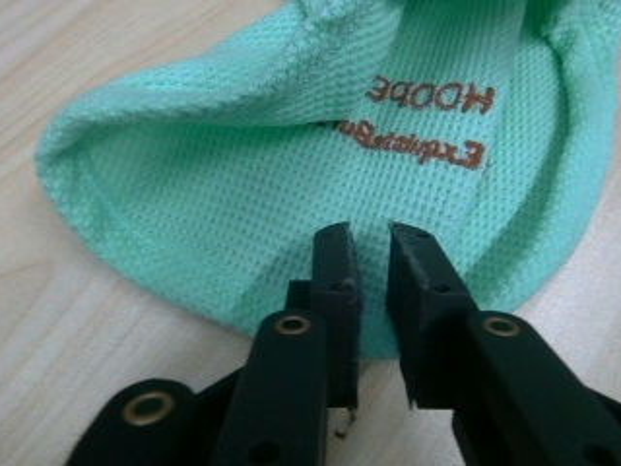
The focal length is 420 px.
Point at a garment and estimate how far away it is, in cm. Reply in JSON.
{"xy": [311, 166], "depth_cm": 10.2}
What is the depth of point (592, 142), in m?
0.128
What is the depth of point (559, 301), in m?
0.117
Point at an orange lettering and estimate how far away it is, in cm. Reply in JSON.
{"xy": [474, 156], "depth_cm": 10.4}
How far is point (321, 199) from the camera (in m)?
0.100
